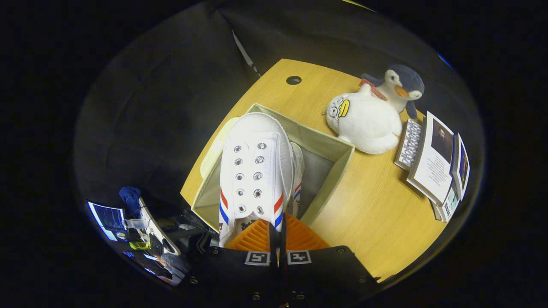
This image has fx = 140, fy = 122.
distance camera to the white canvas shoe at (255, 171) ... 12.5 centimetres
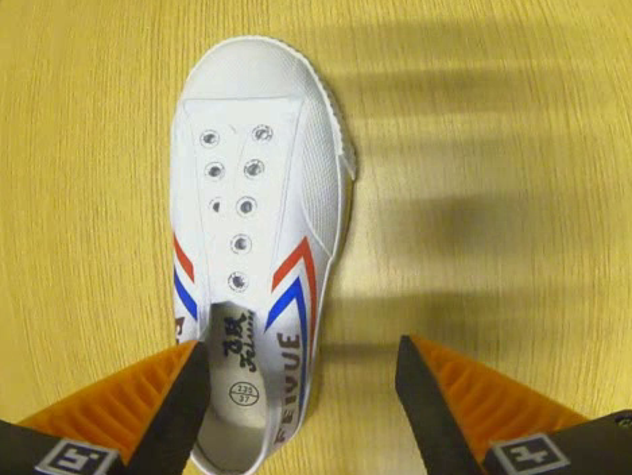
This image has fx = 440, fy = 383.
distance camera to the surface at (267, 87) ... 18.2 centimetres
